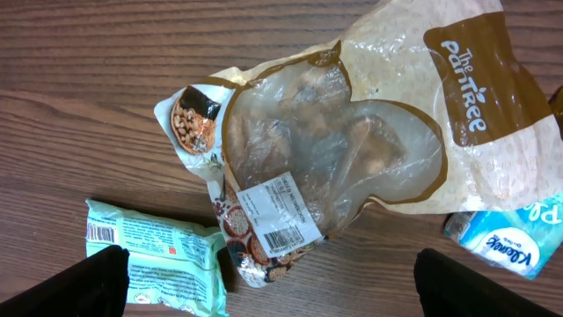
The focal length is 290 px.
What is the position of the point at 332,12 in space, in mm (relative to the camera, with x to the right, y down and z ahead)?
(37, -98, 192)

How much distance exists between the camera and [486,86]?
0.159 meters

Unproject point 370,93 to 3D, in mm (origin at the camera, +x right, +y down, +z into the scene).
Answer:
(54, -37, 168)

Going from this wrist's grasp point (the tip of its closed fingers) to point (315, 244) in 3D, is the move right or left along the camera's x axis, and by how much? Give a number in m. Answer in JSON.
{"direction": "right", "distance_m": 0.024}

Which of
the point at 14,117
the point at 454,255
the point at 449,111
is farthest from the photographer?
the point at 14,117

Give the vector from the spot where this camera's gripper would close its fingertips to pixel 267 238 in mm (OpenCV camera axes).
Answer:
(-7, 17, 89)

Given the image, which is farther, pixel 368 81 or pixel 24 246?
pixel 24 246

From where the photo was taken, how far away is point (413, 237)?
0.686 feet

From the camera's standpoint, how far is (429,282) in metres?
0.086

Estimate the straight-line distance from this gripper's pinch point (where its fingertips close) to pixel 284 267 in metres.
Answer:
0.106

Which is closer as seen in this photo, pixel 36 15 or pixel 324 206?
pixel 324 206

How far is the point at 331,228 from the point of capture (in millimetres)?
178

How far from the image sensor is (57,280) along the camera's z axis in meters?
0.069

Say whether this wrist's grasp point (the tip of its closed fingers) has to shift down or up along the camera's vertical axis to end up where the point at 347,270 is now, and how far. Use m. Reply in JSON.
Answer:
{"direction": "down", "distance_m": 0.052}

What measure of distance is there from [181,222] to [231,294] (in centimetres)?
7.5

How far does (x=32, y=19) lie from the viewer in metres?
0.216

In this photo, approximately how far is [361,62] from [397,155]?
0.194ft

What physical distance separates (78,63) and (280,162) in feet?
0.580

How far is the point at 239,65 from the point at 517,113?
0.572 feet

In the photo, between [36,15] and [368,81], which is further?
[36,15]

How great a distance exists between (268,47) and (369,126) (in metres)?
0.090

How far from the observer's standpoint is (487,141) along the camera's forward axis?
0.519 ft

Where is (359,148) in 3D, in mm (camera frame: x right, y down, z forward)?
(49, -5, 174)

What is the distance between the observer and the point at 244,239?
0.632 feet

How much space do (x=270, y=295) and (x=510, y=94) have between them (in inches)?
8.39

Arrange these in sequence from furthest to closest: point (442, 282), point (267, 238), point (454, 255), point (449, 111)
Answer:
point (454, 255), point (267, 238), point (449, 111), point (442, 282)

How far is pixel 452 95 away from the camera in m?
0.158
